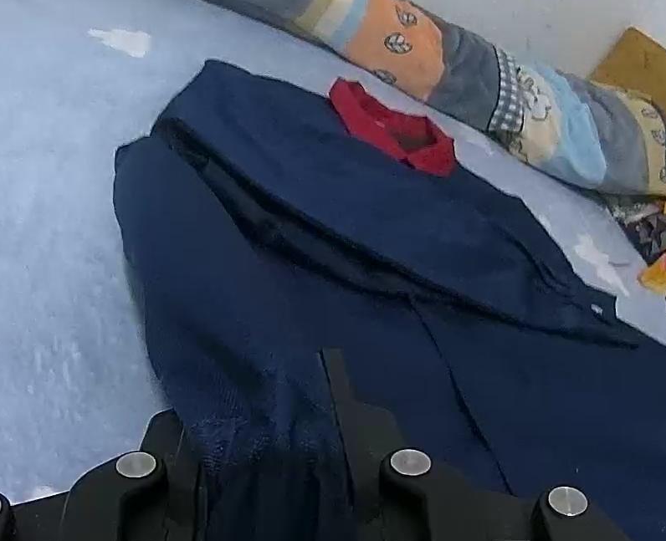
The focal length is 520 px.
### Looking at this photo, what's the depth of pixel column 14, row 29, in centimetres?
41.0

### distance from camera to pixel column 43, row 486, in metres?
0.182

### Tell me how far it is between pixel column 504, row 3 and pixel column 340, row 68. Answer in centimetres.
100.3

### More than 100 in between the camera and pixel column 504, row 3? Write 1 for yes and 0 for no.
0

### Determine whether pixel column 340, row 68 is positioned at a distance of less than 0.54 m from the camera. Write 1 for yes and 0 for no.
0

